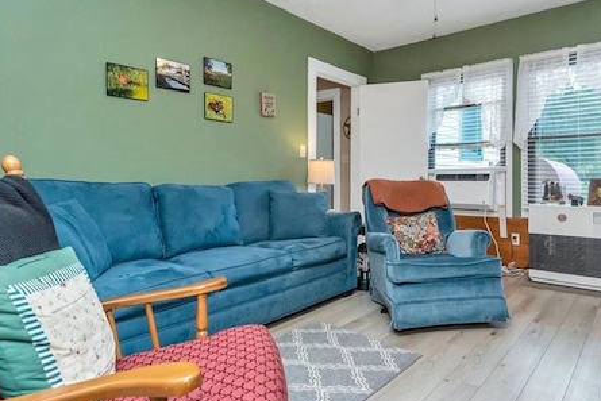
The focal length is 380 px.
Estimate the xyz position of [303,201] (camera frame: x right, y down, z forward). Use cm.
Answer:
(4, 1, 321)

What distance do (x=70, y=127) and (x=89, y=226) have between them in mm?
791

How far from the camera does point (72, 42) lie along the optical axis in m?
2.48

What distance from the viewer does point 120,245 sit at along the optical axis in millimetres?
2319

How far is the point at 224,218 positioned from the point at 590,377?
2341 millimetres

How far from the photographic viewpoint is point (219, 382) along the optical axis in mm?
1018

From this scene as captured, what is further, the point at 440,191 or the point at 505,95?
the point at 505,95

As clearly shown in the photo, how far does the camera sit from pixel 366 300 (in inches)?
119

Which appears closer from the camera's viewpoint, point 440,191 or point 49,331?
point 49,331

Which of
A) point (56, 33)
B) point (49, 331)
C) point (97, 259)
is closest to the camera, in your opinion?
point (49, 331)

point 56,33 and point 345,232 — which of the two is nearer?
point 56,33

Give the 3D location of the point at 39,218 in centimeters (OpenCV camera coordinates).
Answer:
(-80, 5, 127)

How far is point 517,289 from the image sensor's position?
3174 millimetres

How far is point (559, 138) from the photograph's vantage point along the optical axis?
11.3ft

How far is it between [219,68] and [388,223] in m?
1.90

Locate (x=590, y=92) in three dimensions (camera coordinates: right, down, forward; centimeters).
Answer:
(270, -100, 327)

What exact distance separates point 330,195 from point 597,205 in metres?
3.35

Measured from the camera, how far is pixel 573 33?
3317mm

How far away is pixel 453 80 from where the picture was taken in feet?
13.6

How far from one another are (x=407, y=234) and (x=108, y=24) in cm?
253

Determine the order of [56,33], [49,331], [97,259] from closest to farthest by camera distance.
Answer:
1. [49,331]
2. [97,259]
3. [56,33]

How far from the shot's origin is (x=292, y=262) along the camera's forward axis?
2601mm

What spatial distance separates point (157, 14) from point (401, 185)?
2.25 m
